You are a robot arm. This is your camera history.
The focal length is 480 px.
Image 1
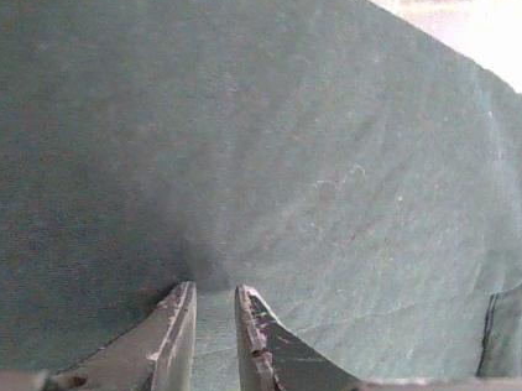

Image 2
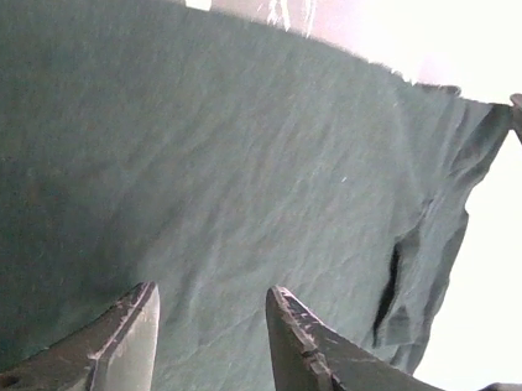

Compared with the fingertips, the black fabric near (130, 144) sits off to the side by 0.9 inches left.
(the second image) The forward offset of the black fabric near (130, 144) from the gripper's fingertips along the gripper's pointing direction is 0.9 inches.
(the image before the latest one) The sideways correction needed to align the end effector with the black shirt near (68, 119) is 1.3 inches left.
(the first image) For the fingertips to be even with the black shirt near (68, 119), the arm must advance 0.4 inches.
